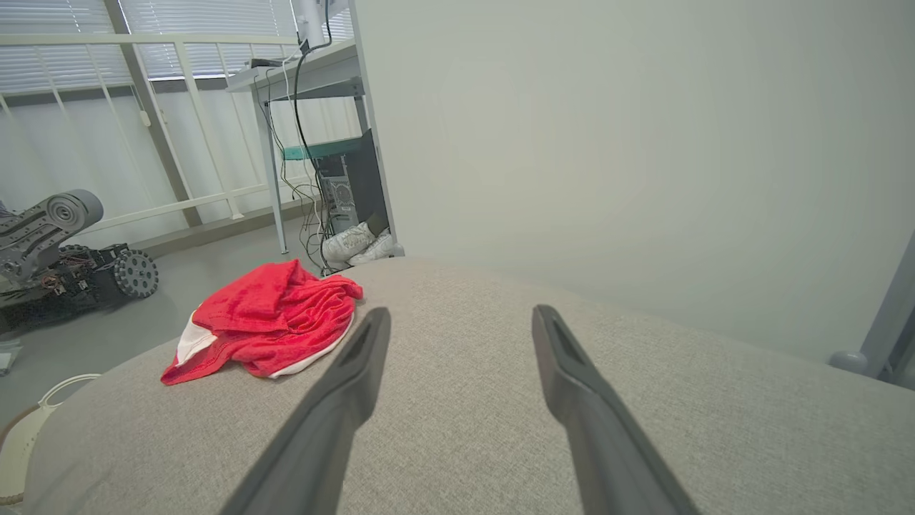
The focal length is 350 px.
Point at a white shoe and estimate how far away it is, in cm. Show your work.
Position in the image: (344, 244)
Edges: (324, 257), (370, 232)
Size in the image = √((370 − 324)² + (257 − 232)²) = 52 px
Physical size ≈ 19.3 cm
Distance from the camera = focal length × physical size / size in the image = 350 × 19.3 / 52 = 129.9 cm
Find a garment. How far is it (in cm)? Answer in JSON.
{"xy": [271, 322], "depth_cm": 33.9}
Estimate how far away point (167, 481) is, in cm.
22.6
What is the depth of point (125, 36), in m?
1.576
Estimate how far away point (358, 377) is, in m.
0.080
